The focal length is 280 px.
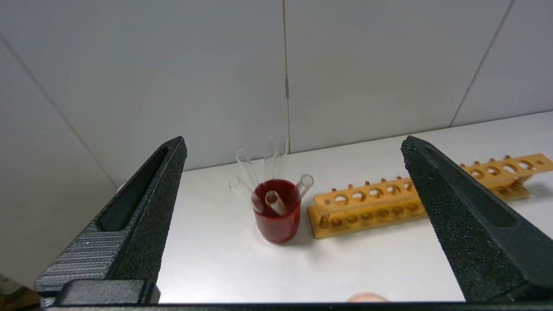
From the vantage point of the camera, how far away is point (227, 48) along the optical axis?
0.462m

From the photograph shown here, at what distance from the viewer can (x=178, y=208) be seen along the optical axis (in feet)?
1.865

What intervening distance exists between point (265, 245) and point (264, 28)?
36.9 cm

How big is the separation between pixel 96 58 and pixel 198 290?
0.411 meters

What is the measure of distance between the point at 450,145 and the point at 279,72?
0.428 m

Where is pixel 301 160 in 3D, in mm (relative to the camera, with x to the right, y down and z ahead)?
(63, 16, 632)

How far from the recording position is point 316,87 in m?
0.534

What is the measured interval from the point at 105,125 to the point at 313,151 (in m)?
0.436

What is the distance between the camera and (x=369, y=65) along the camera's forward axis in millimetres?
516

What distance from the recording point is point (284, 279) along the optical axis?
1.484ft

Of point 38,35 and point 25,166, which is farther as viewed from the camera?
point 25,166

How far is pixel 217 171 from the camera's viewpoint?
0.628 metres

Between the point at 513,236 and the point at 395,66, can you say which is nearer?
the point at 513,236

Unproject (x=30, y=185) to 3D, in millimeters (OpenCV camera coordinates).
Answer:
(-541, 71, 613)

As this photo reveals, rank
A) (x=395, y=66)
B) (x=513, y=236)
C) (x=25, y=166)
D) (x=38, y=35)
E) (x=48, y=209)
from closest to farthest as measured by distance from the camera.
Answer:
(x=513, y=236)
(x=38, y=35)
(x=395, y=66)
(x=25, y=166)
(x=48, y=209)

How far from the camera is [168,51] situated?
1.489 feet

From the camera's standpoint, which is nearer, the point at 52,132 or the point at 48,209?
the point at 52,132

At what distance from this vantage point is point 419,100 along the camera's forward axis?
592 millimetres

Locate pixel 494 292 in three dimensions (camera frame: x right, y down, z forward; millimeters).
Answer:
(56, 35, 70)

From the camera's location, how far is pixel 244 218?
0.539 metres

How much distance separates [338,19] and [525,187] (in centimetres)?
48.2

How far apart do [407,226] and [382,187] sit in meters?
0.107

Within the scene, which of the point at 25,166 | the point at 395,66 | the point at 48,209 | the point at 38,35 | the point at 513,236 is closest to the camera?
the point at 513,236
